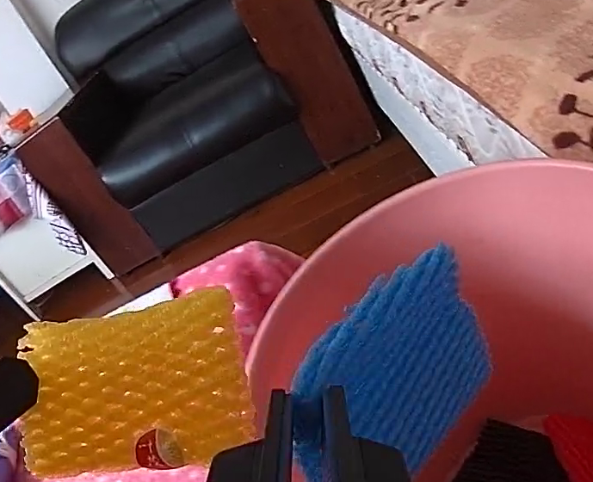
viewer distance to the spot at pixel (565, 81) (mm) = 357
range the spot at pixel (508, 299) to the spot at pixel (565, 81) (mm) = 183
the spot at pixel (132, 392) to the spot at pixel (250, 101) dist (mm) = 1238
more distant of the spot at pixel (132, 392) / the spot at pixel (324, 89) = spot at pixel (324, 89)
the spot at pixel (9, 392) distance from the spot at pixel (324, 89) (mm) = 1283
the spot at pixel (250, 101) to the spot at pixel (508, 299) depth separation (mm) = 1016
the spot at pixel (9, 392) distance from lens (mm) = 143
